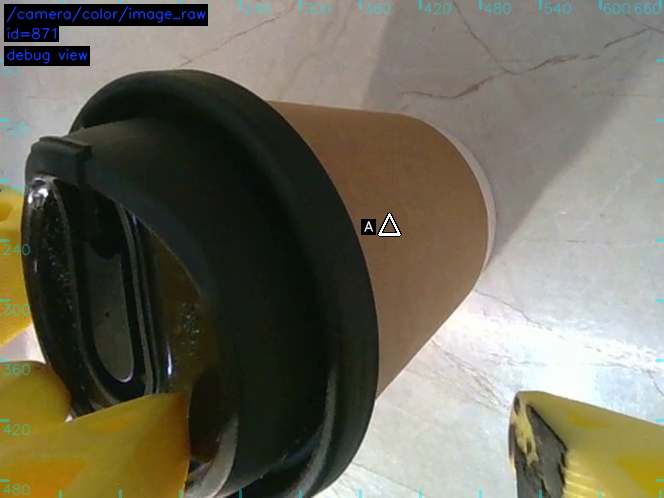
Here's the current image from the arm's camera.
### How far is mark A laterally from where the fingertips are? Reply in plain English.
Should be 0.8 centimetres to the right.

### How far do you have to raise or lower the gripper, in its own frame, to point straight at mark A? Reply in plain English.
2.4 centimetres up.

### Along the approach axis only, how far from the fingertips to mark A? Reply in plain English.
It's 2.4 centimetres.

